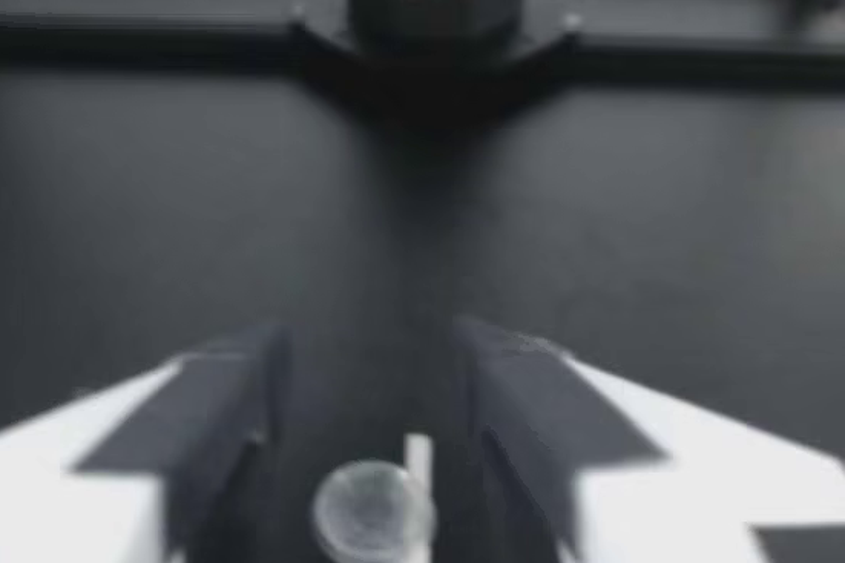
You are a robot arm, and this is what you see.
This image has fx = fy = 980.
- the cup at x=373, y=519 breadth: 4.3 cm.
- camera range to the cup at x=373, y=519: 37.1 cm.
